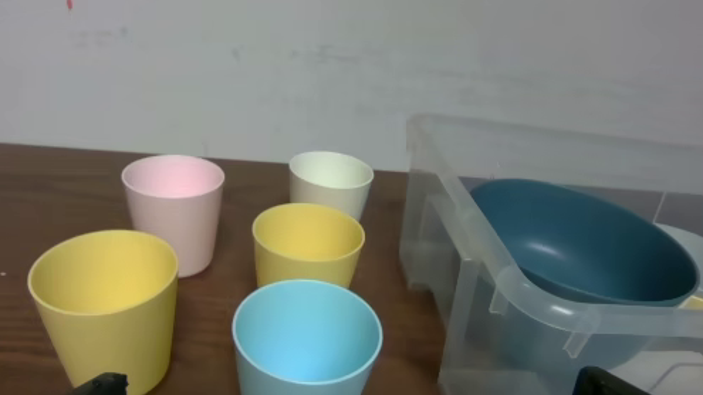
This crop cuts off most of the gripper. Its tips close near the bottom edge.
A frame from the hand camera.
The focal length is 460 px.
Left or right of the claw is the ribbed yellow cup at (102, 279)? I'd say left.
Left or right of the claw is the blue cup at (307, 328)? I'd say left.
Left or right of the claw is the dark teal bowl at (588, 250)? I'd say right.
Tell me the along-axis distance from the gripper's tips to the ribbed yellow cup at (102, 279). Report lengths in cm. Something like 17.8 cm.
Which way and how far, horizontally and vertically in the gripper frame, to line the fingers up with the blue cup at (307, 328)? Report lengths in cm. The gripper should go 2.0 cm left and 10.2 cm down.
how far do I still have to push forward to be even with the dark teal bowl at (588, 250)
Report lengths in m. Around 0.282 m forward.
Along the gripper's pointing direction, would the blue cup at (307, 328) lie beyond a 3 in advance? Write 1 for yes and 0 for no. 1
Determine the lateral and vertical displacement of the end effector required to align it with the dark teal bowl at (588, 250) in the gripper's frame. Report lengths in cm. It's 21.6 cm right and 12.0 cm down.
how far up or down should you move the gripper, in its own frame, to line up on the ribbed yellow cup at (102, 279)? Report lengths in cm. You'd move 8.4 cm down.
